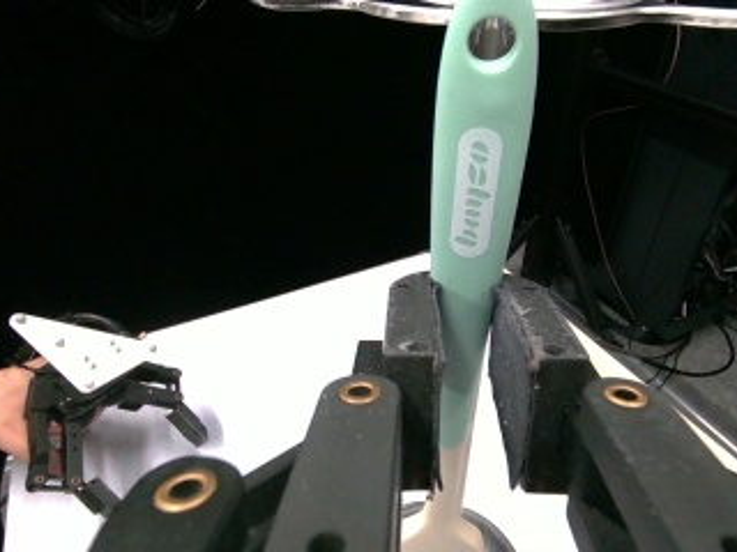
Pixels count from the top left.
Q1. Is the handle at <480, 173> farther from the camera than the spot at <703, 67>? Reply YES or NO.
A1. NO

Q2. How far into the scene is the spot at <459, 116>, counting from the camera?
A2. 0.076 m, roughly.

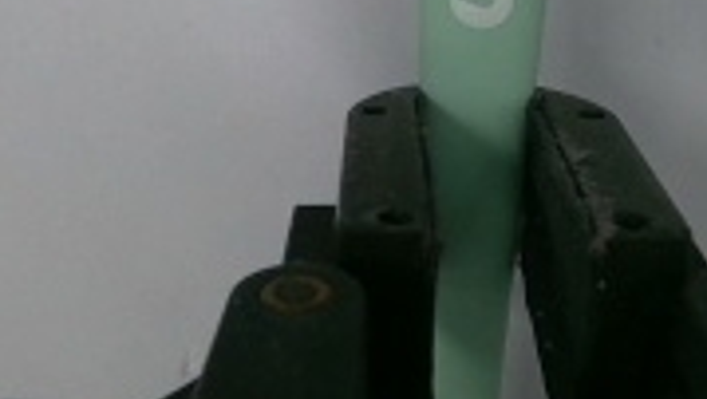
Q3. Is the spot at <120, 57> farther from the camera than the spot at <531, 128>? Reply YES or NO.
A3. YES

Q4. How far into the scene is the spot at <685, 21>, counting from the camera?
A4. 0.133 m, roughly.

